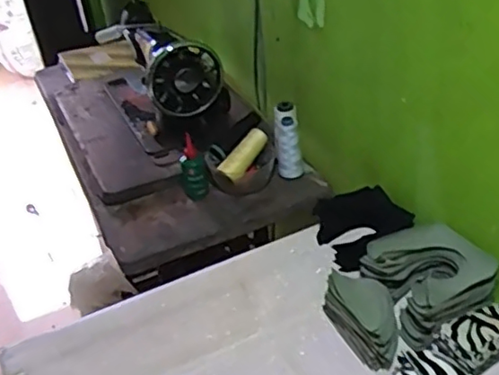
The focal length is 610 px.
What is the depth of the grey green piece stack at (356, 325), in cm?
78.2
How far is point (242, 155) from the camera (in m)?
1.069
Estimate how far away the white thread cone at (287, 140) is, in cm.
110.4
